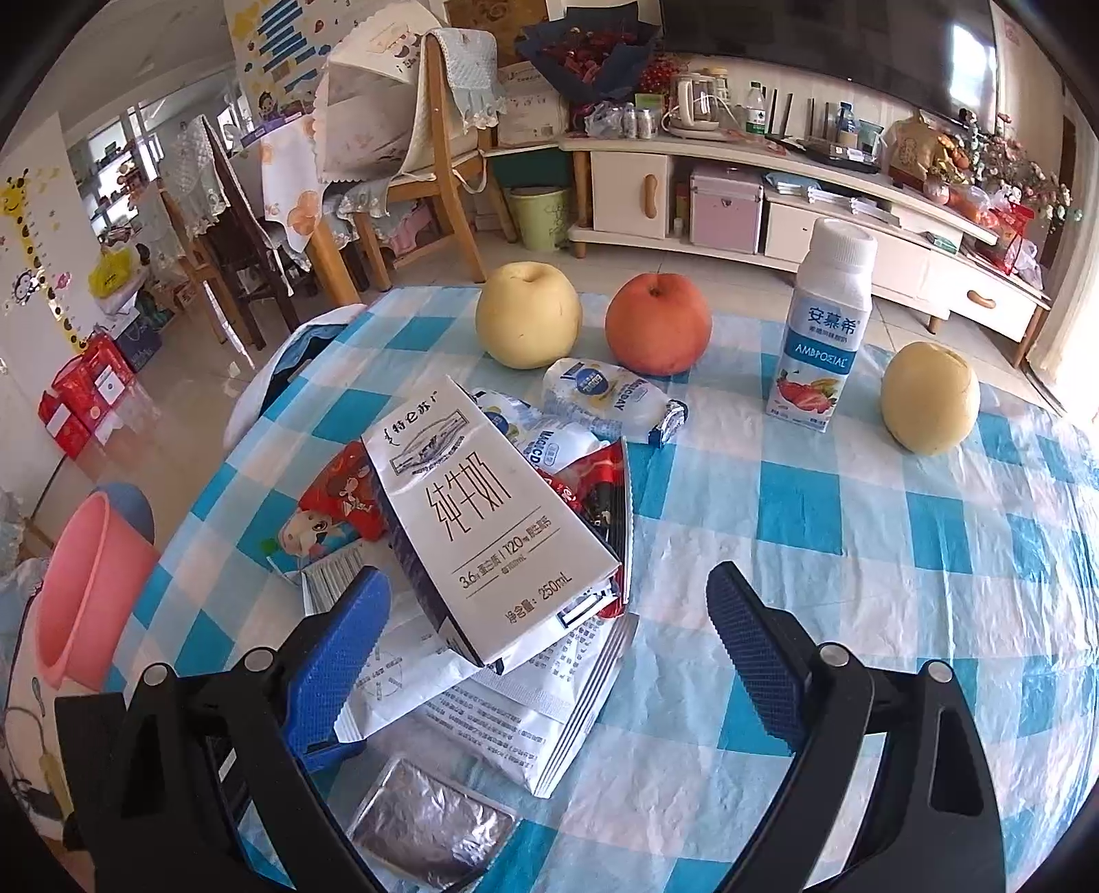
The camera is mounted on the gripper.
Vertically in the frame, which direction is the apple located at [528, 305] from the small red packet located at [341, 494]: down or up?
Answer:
up
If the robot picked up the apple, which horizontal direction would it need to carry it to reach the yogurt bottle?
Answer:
right
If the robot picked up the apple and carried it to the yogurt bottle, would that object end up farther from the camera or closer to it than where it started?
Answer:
closer
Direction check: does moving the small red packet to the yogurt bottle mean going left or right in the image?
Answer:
right
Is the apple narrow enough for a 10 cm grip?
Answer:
yes
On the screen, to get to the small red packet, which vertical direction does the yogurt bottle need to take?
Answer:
down
